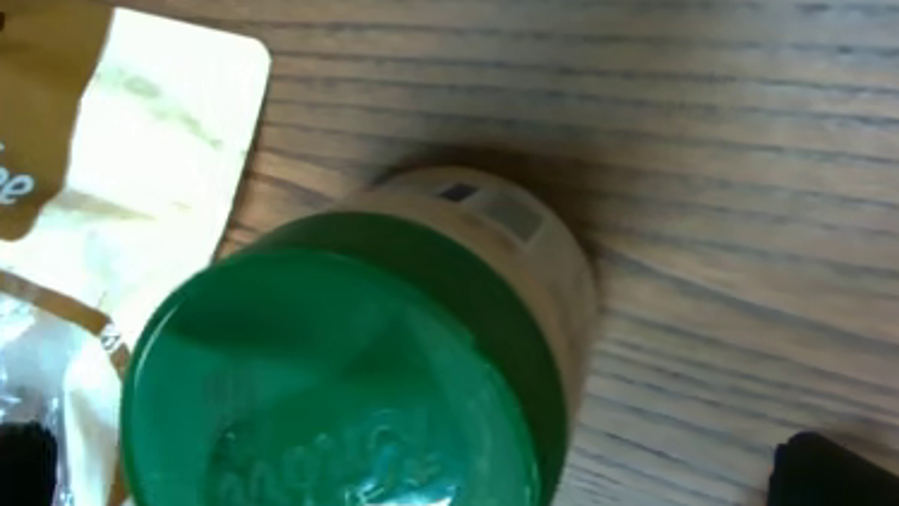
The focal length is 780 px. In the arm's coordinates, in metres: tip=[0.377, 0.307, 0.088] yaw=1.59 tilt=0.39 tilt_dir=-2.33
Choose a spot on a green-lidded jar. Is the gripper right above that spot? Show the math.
Green-lidded jar: at (339, 416)
Where the gripper would land: (426, 446)
Offset right in the image ≈ -0.012 m
Offset up in the image ≈ 0.003 m
Image right, in the arm's axes = (cos(yaw), sin(yaw)) = (cos(1.59), sin(1.59)) = (-0.019, 1.000)
Image up, in the arm's axes = (-sin(yaw), cos(yaw)) = (-1.000, -0.019)
Move = offset right × image right + offset up × image up = -0.012 × (-0.019, 1.000) + 0.003 × (-1.000, -0.019) = (-0.003, -0.012) m
New position = tip + move = (0.377, 0.307) + (-0.003, -0.012) = (0.374, 0.295) m
Distance to move = √((-0.003)² + (-0.012)²) = 0.012 m
Lined up (within 0.02 m)? 0.012 < 0.02, so yes
